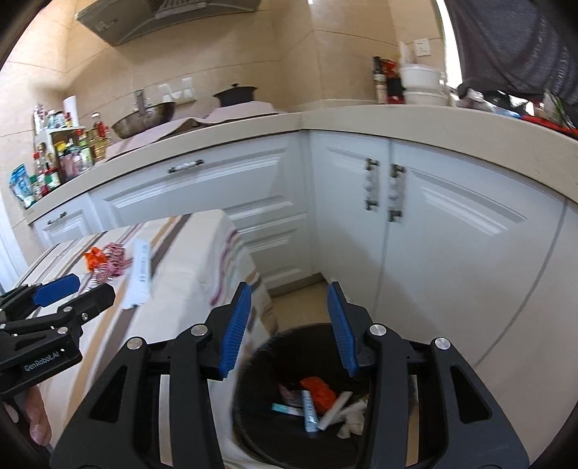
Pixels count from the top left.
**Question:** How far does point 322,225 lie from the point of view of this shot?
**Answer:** 33.0 inches

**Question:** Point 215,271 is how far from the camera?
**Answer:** 12.9 inches

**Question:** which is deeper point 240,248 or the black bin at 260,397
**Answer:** point 240,248

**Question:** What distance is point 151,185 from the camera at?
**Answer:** 24.3 inches

